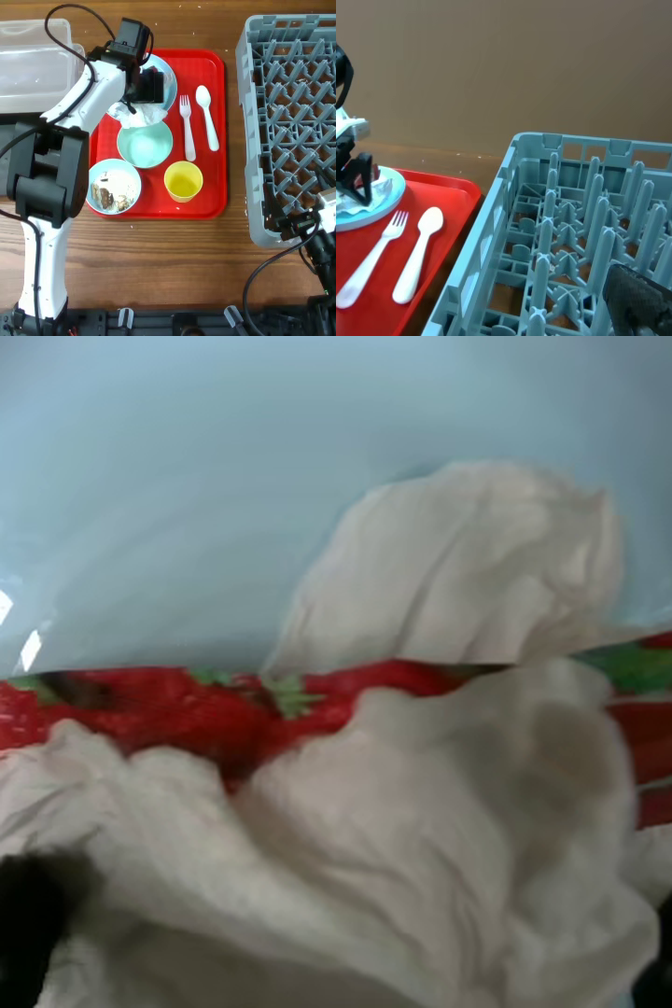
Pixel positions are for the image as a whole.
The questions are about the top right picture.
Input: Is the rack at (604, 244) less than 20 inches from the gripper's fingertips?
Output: yes
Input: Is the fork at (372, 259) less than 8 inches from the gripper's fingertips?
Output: no
